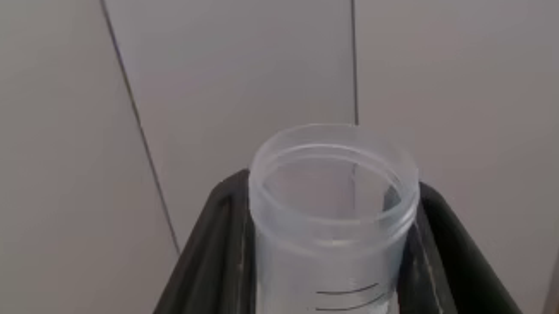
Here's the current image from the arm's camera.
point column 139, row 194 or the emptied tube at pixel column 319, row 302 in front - the emptied tube at pixel column 319, row 302
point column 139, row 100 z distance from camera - 93.7 centimeters
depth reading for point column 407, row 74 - 98.2 centimeters
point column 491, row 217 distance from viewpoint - 103.1 centimeters
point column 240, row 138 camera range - 104.0 centimeters
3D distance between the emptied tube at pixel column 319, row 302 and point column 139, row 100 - 87.5 centimeters
